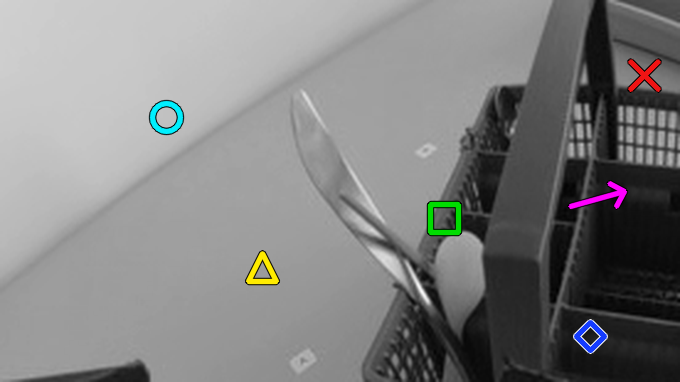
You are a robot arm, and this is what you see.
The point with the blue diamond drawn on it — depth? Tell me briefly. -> Roughly 23.0 cm from the viewpoint.
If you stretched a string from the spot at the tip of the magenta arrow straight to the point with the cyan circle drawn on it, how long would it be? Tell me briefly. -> About 54.1 cm apart.
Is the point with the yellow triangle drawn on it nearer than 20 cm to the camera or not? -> no
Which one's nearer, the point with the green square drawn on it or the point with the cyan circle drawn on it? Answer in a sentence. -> Pretty sure it's the point with the green square drawn on it.
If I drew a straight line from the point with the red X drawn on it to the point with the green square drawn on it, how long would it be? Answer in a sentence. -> They're about 35.7 cm apart.
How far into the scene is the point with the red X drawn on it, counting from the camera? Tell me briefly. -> Close to 50.2 cm.
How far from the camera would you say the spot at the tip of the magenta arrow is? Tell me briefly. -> 29.1 cm.
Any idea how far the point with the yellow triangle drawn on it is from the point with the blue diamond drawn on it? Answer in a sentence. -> The distance is about 31.1 cm.
